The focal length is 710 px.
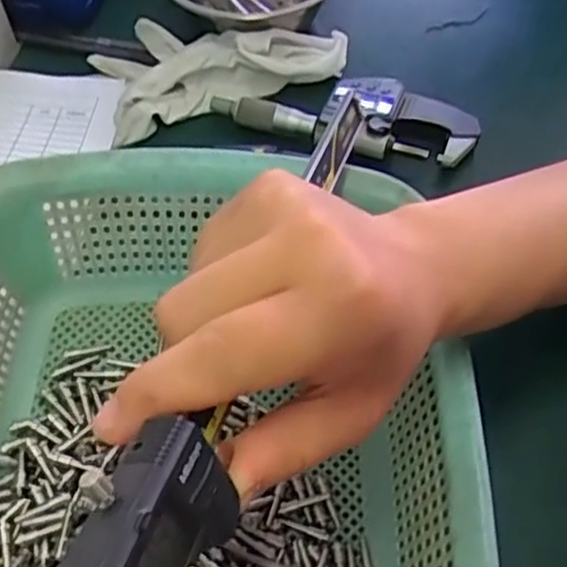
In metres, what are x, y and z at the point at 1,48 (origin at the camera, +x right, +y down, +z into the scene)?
(-0.182, -0.151, 0.464)

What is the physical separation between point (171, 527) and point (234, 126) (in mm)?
318

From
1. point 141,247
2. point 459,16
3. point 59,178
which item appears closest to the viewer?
point 59,178

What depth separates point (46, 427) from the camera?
1.062ft

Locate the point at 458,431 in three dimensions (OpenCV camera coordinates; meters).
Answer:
(0.066, 0.056, 0.263)

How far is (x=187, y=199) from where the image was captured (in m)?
0.335

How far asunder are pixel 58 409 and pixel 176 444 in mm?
179

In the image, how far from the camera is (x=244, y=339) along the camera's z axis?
0.180 meters

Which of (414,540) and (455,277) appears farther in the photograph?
(414,540)

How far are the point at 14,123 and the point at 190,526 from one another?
13.86 inches

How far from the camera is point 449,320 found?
24.5 centimetres

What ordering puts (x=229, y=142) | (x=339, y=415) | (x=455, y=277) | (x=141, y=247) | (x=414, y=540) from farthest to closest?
1. (x=229, y=142)
2. (x=141, y=247)
3. (x=414, y=540)
4. (x=455, y=277)
5. (x=339, y=415)

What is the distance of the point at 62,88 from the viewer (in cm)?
45.6

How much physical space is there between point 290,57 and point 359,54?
0.060m

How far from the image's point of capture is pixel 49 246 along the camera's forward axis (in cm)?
34.4

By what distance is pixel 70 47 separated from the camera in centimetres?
48.0

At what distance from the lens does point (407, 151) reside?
1.392ft

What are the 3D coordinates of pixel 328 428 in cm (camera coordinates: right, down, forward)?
(1.3, 4.3, 20.6)

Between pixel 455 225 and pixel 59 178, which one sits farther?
pixel 59 178

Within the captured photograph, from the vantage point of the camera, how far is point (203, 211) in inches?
13.37

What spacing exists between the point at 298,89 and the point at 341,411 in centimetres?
30.7

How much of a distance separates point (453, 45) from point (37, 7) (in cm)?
28.3

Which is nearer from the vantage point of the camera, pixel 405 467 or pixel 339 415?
pixel 339 415
